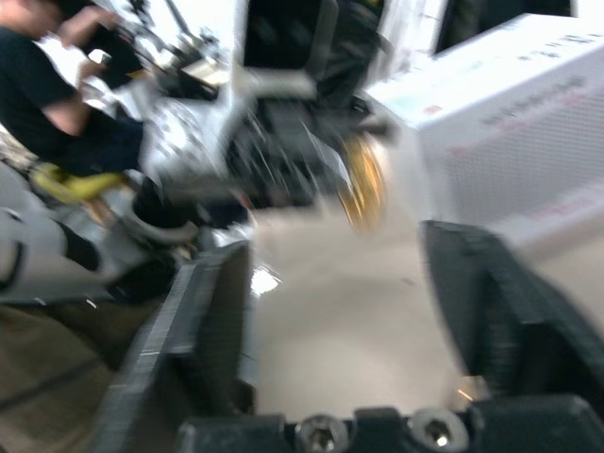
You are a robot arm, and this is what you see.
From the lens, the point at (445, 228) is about 9 centimeters away.
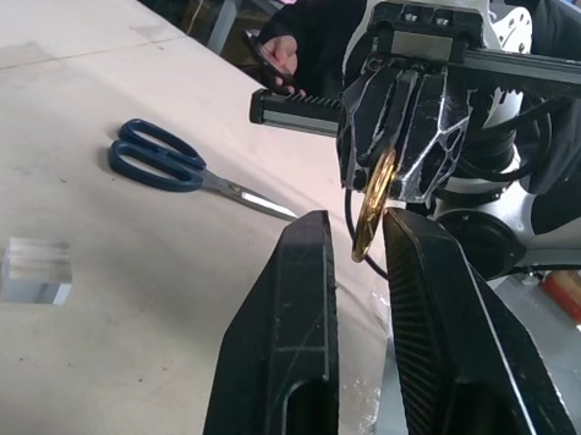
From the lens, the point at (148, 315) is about 28 centimeters away.
